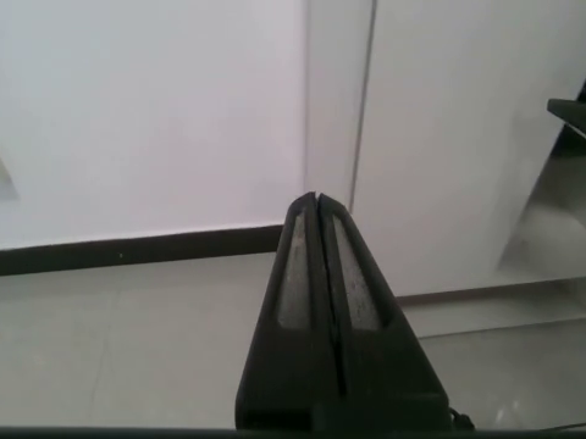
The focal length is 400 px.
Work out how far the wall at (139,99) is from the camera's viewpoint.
53.9 centimetres
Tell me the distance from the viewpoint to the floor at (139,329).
61.5 centimetres
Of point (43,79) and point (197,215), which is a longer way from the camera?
Point (197,215)
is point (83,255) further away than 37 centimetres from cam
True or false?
True
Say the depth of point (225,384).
55.9 centimetres
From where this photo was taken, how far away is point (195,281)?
67.9 centimetres
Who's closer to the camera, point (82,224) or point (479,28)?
Point (479,28)
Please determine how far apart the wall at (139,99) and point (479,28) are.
41.9 centimetres
